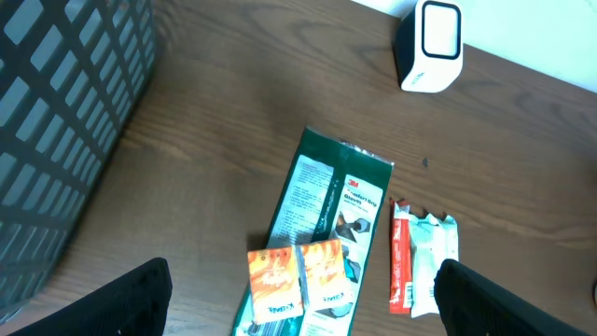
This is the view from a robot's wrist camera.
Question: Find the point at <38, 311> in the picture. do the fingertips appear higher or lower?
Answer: In the picture, the fingertips appear higher than the point at <38, 311>.

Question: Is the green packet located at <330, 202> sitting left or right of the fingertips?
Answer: To bring the tool in line with the green packet located at <330, 202>, nudge it right.

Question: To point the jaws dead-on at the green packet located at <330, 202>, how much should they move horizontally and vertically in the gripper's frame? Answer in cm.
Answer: The alignment correction needed for the green packet located at <330, 202> in the tool frame is 3.9 centimeters right and 14.6 centimeters down.

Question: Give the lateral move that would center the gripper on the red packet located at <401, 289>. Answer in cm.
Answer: Laterally, the red packet located at <401, 289> lies away from the gripper tips by 13.2 centimeters right.

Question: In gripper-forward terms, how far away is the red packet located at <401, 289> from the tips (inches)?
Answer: The remaining forward travel before the fingers are even with the red packet located at <401, 289> is 8.5 inches.

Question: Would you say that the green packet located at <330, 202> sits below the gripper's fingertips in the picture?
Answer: No.

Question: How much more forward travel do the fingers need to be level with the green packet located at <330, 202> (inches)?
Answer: The approach depth from the fingertips to the green packet located at <330, 202> is about 10.8 inches.

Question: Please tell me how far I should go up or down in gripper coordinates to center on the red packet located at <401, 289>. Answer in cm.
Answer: The up/down move of the end effector in its own frame that lines it up with the red packet located at <401, 289> is 24.5 centimeters down.

